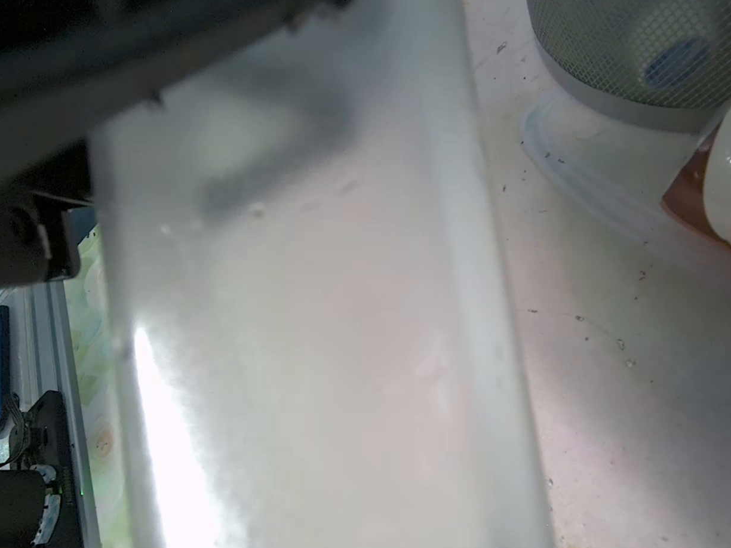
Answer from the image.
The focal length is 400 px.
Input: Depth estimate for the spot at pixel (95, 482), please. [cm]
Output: 32.9 cm
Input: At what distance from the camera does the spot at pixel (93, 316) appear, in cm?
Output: 41.4 cm
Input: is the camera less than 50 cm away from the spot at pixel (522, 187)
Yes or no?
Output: yes
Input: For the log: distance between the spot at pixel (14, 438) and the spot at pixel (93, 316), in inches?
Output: 5.0 in
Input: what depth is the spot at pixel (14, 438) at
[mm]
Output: 380 mm
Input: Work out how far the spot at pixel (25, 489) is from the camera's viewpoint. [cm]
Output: 31.3 cm
